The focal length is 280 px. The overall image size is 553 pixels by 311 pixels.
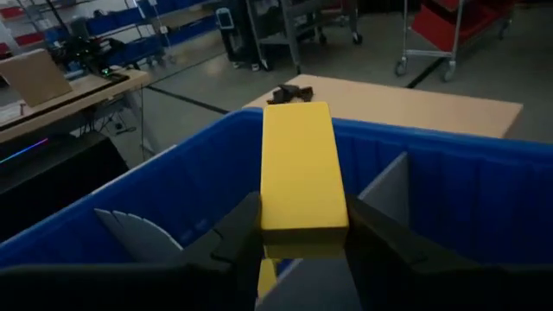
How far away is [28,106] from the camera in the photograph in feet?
5.453

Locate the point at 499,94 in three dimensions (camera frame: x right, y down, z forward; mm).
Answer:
(1552, -445, 1938)

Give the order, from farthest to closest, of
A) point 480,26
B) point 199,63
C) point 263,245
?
point 199,63 → point 480,26 → point 263,245

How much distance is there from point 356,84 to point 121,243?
0.837 metres

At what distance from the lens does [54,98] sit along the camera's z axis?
1709mm

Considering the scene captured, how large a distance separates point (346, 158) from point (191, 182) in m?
0.245

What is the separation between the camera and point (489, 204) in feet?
0.801

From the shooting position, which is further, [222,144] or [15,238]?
[222,144]

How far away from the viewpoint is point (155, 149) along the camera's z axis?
2.259m

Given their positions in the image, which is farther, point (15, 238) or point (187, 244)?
point (187, 244)

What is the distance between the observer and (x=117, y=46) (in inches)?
79.88

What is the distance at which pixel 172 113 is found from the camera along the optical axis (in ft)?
9.791

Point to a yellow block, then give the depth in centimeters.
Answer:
(297, 168), 10.2 centimeters

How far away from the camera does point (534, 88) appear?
190.4 cm

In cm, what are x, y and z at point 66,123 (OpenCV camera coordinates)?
(-127.1, -21.0, 166.2)

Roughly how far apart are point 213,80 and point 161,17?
196.4cm

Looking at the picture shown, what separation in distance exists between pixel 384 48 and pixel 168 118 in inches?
98.42

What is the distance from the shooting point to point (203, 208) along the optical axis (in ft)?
1.523
